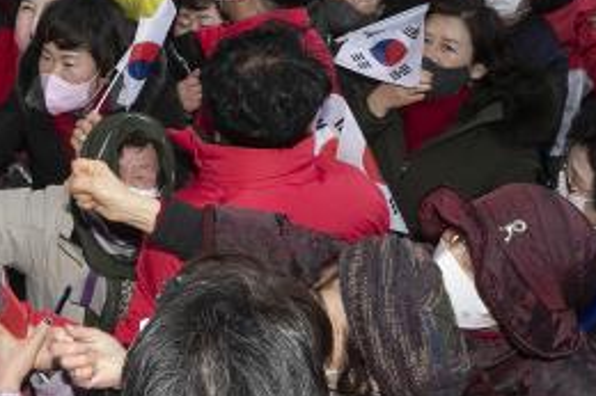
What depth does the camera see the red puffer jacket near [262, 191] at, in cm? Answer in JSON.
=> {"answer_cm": 173.1}
